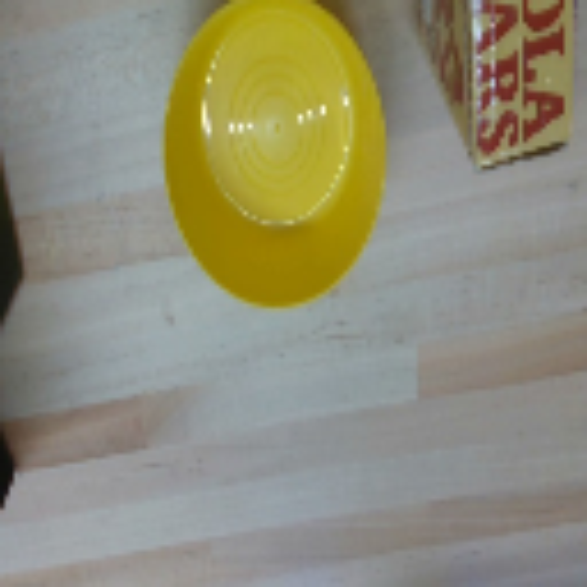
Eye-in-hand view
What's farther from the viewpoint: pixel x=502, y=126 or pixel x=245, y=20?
It's pixel x=245, y=20.
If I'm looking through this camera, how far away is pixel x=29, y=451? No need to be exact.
Looks like 0.39 m.
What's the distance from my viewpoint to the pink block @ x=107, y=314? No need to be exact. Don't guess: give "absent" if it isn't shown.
absent
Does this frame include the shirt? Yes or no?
No.
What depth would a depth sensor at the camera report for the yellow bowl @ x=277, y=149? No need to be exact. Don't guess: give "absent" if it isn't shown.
0.32 m from the camera.
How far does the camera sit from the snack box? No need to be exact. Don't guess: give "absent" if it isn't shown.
Maybe 0.20 m.
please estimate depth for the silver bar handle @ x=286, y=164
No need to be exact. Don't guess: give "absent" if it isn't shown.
absent
